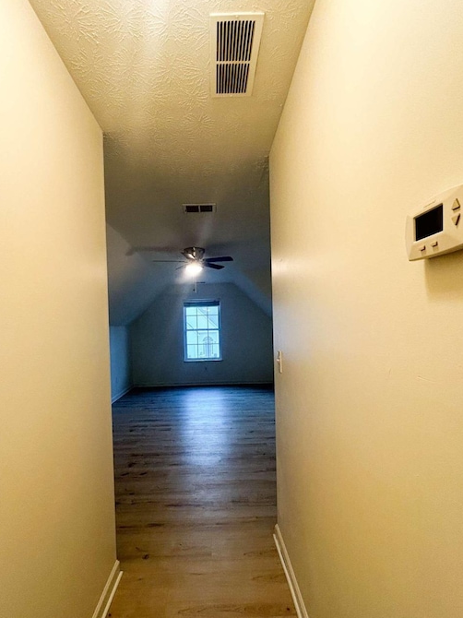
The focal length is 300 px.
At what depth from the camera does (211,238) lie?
391 centimetres

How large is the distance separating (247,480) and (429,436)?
2.49 meters

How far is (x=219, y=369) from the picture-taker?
769 centimetres

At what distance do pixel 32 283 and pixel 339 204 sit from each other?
3.15 feet

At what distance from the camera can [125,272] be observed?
4.49 metres

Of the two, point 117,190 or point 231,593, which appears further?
point 117,190

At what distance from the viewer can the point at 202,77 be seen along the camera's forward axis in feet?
4.46

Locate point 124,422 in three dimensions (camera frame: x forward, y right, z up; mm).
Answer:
(4529, -1682, -1803)

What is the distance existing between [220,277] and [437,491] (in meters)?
6.73

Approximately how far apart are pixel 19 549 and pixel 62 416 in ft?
1.32

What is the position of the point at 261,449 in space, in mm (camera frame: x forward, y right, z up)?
(3340, 329, -1610)

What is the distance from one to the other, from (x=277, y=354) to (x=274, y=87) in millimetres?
1331

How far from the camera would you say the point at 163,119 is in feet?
5.27

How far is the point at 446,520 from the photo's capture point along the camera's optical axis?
0.49m

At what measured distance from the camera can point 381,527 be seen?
2.24ft

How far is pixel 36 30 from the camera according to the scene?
3.45 feet

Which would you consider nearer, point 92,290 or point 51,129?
point 51,129

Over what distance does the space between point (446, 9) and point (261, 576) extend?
219 cm

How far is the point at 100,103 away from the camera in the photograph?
1.48 m

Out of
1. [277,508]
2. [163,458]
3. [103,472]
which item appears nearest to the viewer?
[103,472]

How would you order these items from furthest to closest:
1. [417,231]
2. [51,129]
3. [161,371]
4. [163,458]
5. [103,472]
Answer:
1. [161,371]
2. [163,458]
3. [103,472]
4. [51,129]
5. [417,231]

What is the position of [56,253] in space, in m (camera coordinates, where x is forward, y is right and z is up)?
(1.10, -0.65, 0.20)

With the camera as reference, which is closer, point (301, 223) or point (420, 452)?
point (420, 452)
